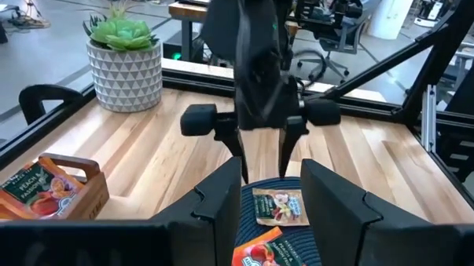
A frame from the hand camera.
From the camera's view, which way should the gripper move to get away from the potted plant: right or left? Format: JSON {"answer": "right"}
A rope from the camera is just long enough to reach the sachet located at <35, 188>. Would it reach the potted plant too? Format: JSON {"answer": "no"}
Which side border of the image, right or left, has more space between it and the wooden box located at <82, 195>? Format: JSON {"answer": "right"}
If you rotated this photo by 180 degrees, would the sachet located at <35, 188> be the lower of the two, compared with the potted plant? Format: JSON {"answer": "no"}
